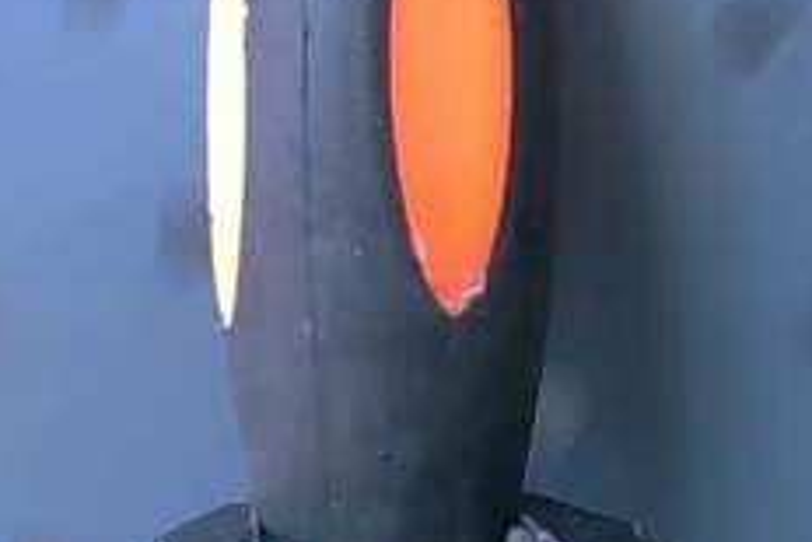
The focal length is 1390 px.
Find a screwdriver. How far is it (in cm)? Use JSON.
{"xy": [379, 99], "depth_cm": 8.0}
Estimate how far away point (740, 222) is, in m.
0.106
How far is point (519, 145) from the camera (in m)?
0.085
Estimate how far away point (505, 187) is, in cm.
8.4
